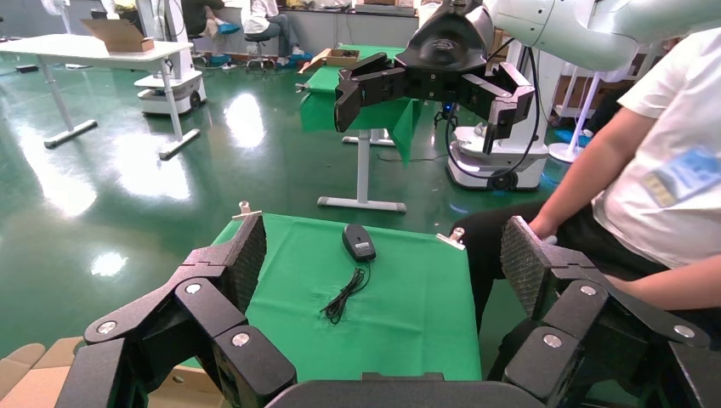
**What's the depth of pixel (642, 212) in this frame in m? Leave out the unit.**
0.72

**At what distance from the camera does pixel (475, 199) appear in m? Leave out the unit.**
2.68

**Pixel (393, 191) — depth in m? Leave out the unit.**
2.71

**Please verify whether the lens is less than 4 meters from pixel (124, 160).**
yep

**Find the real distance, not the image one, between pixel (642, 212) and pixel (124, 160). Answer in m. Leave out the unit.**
3.30

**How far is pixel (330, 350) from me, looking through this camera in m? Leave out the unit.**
0.65

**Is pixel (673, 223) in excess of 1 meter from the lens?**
nope

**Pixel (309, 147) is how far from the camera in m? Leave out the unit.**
3.28

